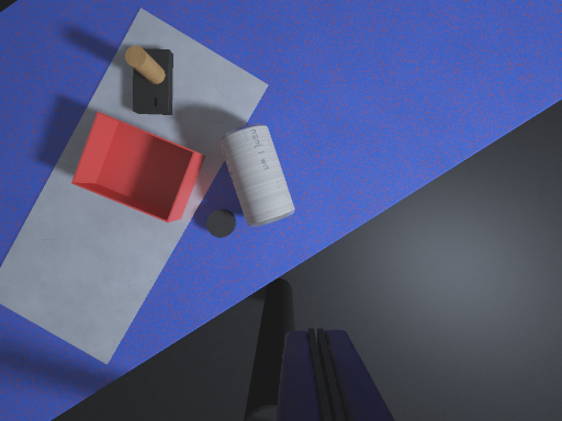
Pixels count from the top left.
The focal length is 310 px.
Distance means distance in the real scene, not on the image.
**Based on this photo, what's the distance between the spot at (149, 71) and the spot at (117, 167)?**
5.6 inches.

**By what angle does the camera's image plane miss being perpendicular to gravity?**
4 deg.

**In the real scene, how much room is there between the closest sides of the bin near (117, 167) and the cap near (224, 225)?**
1.5 inches.

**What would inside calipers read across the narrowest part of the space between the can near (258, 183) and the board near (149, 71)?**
3.4 inches.

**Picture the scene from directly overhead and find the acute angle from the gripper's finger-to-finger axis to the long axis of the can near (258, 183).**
73 deg.

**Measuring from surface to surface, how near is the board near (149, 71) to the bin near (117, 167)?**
0.7 inches.

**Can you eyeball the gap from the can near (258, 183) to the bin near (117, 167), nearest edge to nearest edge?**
1.2 inches.

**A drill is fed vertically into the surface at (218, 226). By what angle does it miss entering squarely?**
0 deg.

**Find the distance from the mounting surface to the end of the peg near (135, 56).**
2.3 inches.

